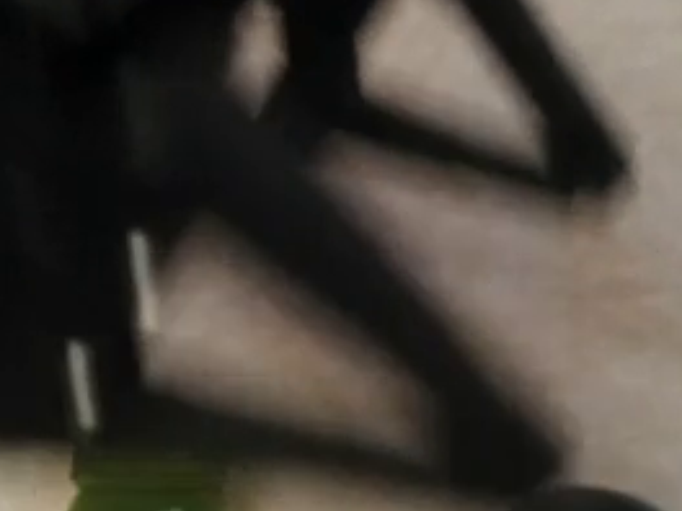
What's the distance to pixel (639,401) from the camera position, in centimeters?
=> 40.7 cm
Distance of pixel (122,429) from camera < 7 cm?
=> no
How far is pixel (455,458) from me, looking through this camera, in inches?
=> 6.7 in
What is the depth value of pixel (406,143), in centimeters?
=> 26.3 cm
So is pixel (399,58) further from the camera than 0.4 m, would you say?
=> yes
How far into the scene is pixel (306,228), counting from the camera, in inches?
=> 6.0 in
